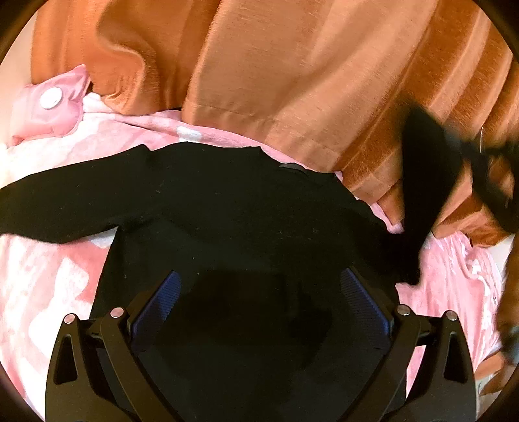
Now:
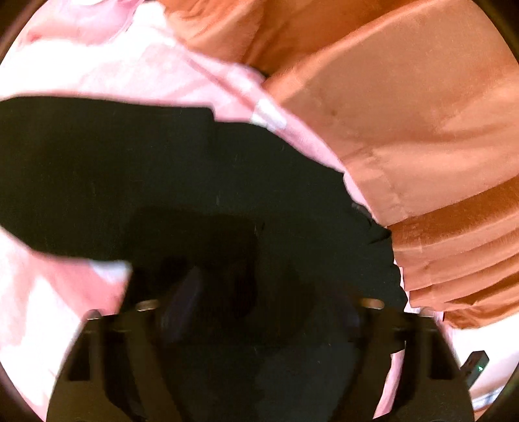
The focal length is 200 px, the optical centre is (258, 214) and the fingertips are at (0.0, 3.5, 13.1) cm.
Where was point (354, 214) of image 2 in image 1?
[285, 171]
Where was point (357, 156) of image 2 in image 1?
[265, 129]
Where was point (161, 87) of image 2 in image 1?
[115, 145]
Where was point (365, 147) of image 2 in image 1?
[266, 119]
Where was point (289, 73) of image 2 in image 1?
[185, 101]
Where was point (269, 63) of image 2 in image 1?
[182, 99]
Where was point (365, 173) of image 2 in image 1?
[280, 138]
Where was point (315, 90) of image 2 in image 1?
[203, 101]
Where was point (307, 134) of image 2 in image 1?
[220, 134]
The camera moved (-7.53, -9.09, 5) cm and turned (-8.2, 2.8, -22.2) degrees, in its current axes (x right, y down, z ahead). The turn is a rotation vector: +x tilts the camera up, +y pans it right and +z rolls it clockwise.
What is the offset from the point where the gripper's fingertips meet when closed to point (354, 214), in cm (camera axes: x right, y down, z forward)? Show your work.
In image 1: (285, 171)
Lens distortion: too large to triangulate
Depth: about 26.0 cm
Right of the camera: about 13.5 cm
Down from the camera: about 0.0 cm
Offset = (right, down, depth) - fingertips = (13.5, 0.0, 26.0) - (0.0, 3.5, 13.1) = (13.5, -3.5, 12.9) cm
Would the fingertips close on that exact spot? no
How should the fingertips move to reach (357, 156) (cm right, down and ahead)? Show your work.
In image 1: (265, 129)
Lens distortion: too large to triangulate
Depth: about 23.4 cm
Right of the camera: about 13.2 cm
Down from the camera: about -7.7 cm
Offset = (right, down, depth) - fingertips = (13.2, -7.7, 23.4) - (0.0, 3.5, 13.1) = (13.2, -11.2, 10.3) cm
Would the fingertips close on that exact spot? no
